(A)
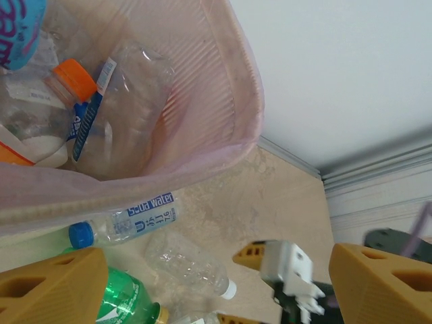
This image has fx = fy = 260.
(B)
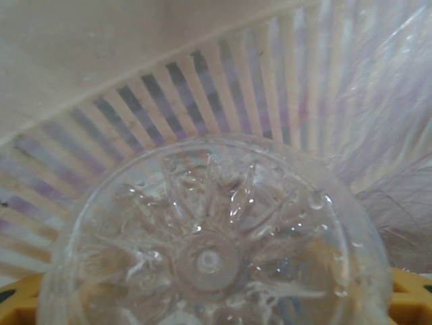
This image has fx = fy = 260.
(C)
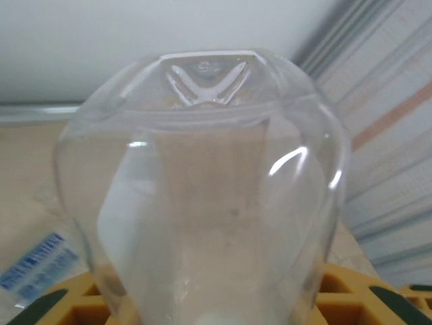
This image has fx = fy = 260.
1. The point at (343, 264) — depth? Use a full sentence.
The distance from the camera to the point at (343, 264) is 615mm.
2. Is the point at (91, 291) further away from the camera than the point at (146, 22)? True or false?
False
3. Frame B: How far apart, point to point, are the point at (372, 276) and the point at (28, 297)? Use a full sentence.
A string stretched from the point at (372, 276) to the point at (28, 297) would measure 87mm.
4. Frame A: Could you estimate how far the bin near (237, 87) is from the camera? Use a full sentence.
Seen from the camera, the bin near (237, 87) lies at a depth of 196mm.
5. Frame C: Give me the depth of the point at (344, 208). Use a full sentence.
The point at (344, 208) is at a depth of 760mm.
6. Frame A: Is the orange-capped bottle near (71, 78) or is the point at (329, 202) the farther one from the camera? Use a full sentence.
Between the orange-capped bottle near (71, 78) and the point at (329, 202), the greater distance from the camera belongs to the point at (329, 202).
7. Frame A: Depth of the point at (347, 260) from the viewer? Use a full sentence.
The point at (347, 260) sits 81mm from the camera.
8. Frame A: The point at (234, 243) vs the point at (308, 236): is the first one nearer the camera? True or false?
True
